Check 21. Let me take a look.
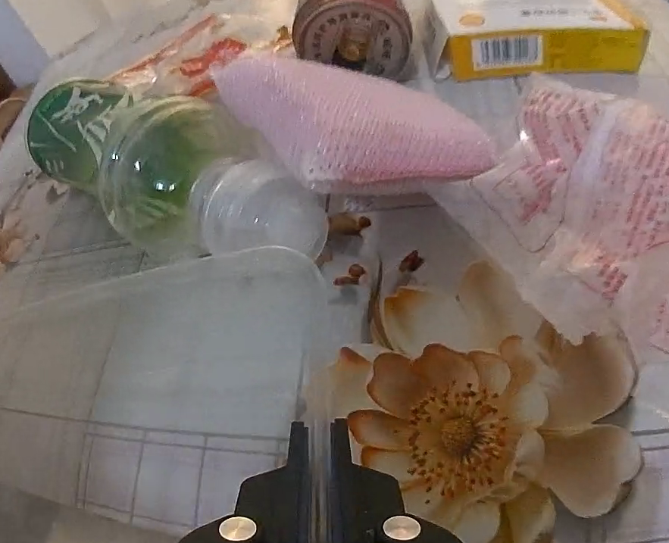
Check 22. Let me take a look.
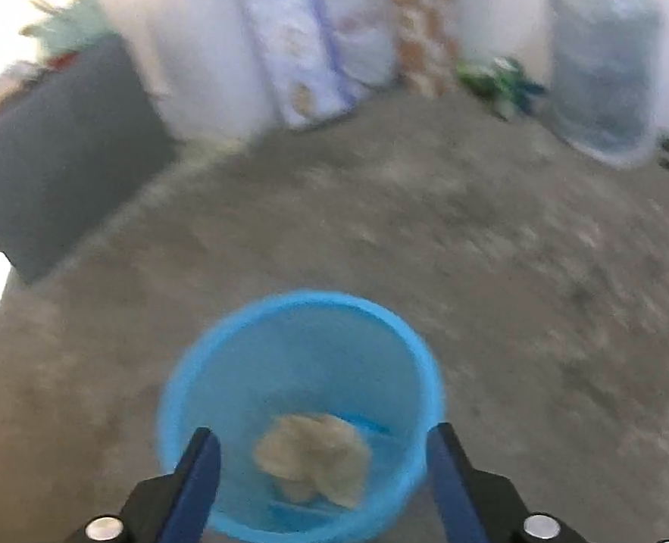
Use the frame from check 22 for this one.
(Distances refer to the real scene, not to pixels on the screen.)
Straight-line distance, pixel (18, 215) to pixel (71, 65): thirty-five centimetres.
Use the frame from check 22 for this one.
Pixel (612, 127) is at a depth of eighty-two centimetres.
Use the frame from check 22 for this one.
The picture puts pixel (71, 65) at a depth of eighty-five centimetres.
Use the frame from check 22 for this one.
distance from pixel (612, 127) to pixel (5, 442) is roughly one hundred thirty centimetres
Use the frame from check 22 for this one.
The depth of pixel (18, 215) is eighty-six centimetres.
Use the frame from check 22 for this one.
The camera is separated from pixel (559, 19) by seventy-two centimetres.
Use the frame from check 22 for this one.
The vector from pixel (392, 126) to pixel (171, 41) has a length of fifty-eight centimetres.
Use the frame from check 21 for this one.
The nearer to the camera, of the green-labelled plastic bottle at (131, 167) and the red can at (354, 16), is the green-labelled plastic bottle.
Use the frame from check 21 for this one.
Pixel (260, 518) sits eight centimetres from the camera.
